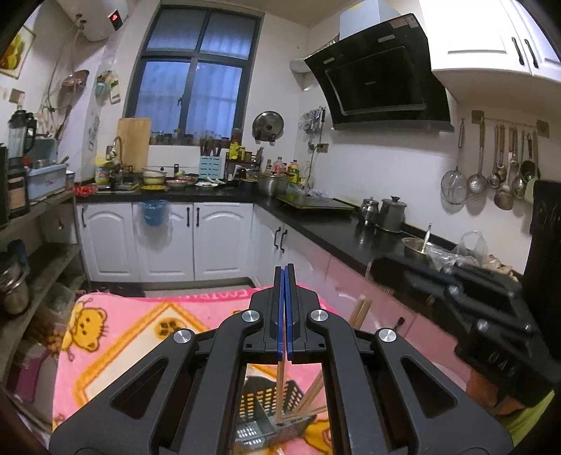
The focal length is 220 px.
- the pink cartoon blanket seen at <123, 333> observed depth: 38.5 cm.
- sensor-to-surface at <254, 353> distance: 6.4 cm.
- the surface at <196, 151> distance from the surface at <191, 115>: 37.7 cm.
- measured depth of the black perforated basket seen at <267, 397>: 25.7 cm.
- camera range to the black kitchen counter seen at <333, 228>: 93.3 cm.
- farther of the surface at <110, 329> and the surface at <338, 190>: The surface at <338, 190>.
- camera-nearest of the surface at <191, 115> and the surface at <155, 247>: The surface at <155, 247>.
- the surface at <196, 151> behind the surface at <289, 198> (depth): 43.2 cm.
